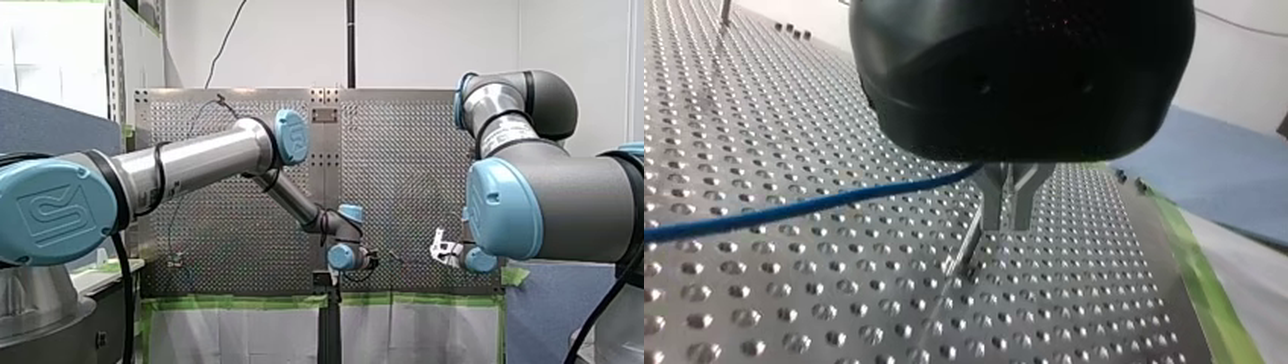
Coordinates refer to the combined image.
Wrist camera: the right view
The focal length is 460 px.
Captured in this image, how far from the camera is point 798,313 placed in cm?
17.3

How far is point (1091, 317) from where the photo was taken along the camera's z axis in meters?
0.256

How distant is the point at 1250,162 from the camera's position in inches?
35.11

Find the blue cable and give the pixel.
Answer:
(796, 208)

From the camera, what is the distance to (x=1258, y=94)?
121.0cm

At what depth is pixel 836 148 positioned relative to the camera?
336 mm

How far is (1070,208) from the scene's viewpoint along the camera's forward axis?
42.2cm

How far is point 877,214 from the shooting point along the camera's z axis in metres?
0.268

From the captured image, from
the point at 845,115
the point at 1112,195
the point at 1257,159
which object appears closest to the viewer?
the point at 845,115

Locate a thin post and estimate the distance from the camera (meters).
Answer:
(965, 246), 0.246 meters

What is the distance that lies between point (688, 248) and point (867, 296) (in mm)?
72

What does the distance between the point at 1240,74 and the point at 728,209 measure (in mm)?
1320

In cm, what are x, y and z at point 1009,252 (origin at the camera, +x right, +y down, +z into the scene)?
(2.4, 3.6, 29.1)

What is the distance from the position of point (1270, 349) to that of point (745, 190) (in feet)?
1.159

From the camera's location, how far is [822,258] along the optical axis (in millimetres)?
210

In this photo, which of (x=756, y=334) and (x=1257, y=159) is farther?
(x=1257, y=159)

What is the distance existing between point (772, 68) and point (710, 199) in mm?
283

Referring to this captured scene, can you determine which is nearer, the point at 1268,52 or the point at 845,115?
the point at 845,115

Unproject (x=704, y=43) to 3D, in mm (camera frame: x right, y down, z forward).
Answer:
(-259, -149, 448)
